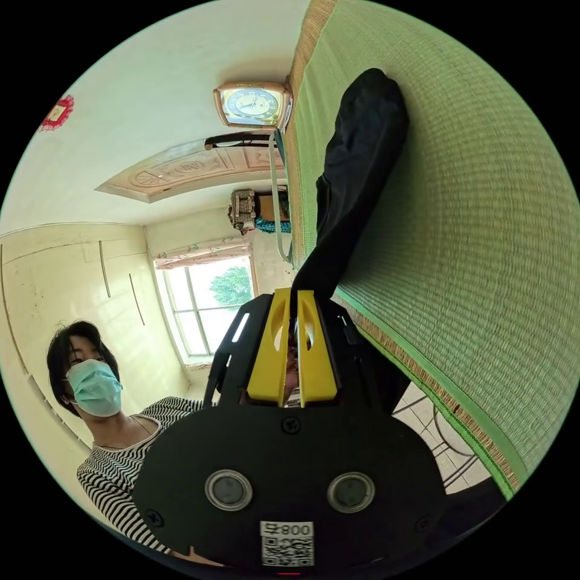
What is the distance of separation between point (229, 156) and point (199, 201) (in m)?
1.285

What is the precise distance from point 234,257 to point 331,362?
332.1cm

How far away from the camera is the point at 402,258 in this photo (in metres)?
0.187

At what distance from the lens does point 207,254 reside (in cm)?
308.1

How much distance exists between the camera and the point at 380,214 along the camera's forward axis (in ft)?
0.706

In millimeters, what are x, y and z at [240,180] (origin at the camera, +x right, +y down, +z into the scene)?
(-617, -1519, 1850)

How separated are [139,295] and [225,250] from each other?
2092mm

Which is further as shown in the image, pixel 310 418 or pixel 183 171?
pixel 183 171

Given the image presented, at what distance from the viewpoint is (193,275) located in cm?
339.4

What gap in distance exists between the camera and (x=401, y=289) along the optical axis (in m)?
0.195

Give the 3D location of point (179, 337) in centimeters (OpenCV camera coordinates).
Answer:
(-288.7, 108.9, 390.3)

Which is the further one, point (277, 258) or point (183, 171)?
point (277, 258)

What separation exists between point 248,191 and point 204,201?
0.850 m

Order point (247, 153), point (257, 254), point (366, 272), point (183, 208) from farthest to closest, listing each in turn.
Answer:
point (257, 254) → point (183, 208) → point (247, 153) → point (366, 272)

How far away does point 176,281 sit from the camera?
3.427 metres

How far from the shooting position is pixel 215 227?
9.648ft

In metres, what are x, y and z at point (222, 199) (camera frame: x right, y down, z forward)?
(-1.080, -1.613, 2.397)

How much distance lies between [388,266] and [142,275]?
4183mm

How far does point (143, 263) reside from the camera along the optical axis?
281.4 cm

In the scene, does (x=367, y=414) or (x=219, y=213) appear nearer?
(x=367, y=414)

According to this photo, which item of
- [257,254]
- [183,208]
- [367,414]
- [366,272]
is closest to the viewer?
[367,414]

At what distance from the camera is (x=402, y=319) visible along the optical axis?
7.73 inches

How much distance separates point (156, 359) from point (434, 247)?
14.573 ft
